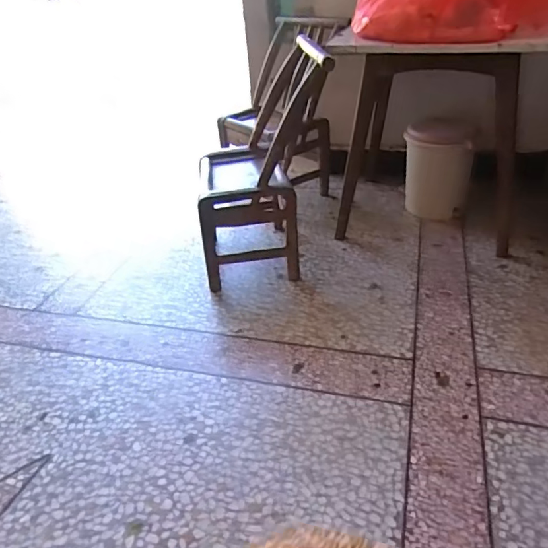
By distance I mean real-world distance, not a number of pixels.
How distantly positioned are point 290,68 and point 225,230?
0.607 metres

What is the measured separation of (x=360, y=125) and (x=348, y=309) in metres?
0.628

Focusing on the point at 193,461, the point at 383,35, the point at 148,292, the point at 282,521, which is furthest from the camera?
the point at 148,292

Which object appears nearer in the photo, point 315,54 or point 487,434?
point 487,434

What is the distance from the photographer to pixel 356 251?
5.421ft

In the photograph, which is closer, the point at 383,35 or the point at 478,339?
the point at 478,339

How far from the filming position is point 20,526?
0.898 m

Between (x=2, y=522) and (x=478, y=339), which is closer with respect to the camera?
(x=2, y=522)

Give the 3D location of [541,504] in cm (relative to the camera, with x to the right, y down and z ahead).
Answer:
(47.0, 40.5, 87.1)

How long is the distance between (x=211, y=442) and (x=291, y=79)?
1082 mm

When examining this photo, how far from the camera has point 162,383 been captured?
3.863 feet

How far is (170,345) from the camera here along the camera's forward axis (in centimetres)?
128.6

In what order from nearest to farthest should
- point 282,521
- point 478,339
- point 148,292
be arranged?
1. point 282,521
2. point 478,339
3. point 148,292

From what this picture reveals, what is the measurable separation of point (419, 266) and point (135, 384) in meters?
0.921

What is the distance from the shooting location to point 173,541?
0.852m

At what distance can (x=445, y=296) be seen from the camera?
1402 millimetres

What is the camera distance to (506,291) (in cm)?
142.1

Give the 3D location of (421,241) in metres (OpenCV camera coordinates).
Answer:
(0.508, -0.112, 1.704)

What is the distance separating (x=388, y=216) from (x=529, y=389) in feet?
2.987

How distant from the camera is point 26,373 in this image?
1.250m

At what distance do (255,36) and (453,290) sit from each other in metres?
1.609

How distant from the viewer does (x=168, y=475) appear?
3.161 feet

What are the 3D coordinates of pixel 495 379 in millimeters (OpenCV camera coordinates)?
(503, 241, 1124)
